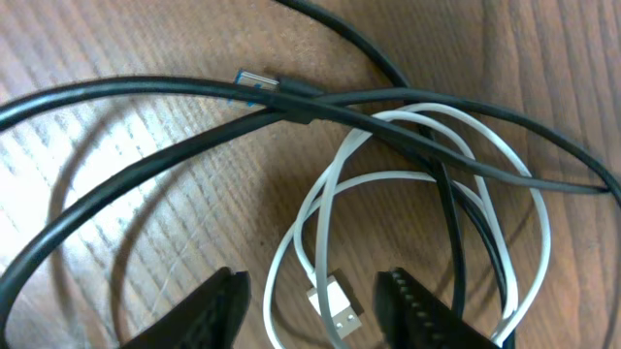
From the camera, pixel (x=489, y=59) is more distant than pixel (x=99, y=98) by 27 millimeters.
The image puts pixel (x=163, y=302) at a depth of 123 millimeters.
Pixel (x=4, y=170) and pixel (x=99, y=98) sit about 40 millimeters from each other.
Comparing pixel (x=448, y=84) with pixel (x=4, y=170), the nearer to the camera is pixel (x=4, y=170).
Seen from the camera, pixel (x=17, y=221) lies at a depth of 108 millimeters.
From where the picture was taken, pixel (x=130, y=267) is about 118 millimeters away.
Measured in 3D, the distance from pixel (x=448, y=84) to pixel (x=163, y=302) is 145 millimeters.
